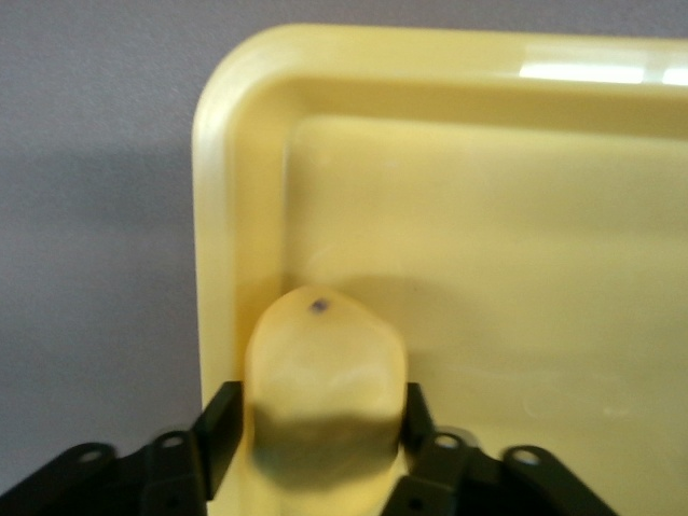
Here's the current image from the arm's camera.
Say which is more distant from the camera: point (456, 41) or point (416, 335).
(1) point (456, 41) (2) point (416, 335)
2
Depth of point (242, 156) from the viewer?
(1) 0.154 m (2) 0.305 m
1
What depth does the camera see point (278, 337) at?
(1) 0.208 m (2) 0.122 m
2
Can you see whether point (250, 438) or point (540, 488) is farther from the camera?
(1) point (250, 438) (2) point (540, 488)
1
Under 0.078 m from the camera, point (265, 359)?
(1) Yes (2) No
2
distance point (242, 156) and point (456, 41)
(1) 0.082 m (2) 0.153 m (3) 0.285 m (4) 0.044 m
1
